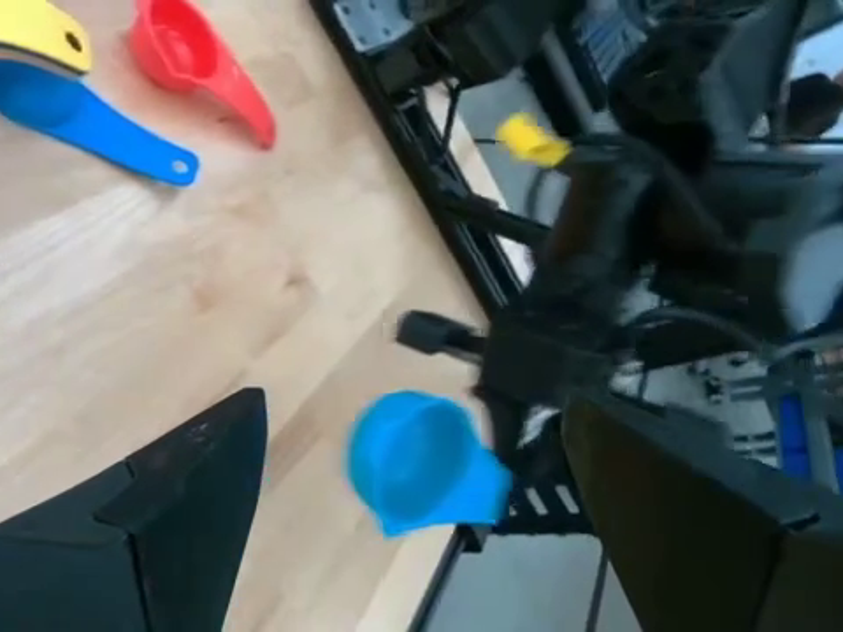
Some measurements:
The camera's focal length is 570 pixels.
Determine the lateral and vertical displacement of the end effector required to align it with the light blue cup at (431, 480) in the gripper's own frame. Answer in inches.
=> 1.0 right / 4.4 down
